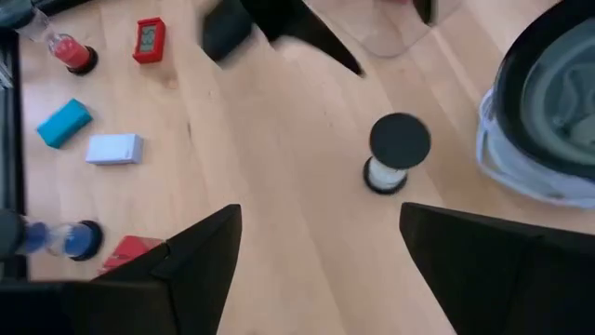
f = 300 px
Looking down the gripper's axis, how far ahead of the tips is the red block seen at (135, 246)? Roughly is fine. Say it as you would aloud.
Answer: Fourteen centimetres.
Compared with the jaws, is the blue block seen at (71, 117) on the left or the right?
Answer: Left.
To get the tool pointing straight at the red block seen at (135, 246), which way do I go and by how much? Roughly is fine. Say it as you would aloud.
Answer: Sixteen centimetres to the left / eleven centimetres down.
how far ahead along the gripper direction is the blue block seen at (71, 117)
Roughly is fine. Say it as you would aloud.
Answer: Twenty-nine centimetres.
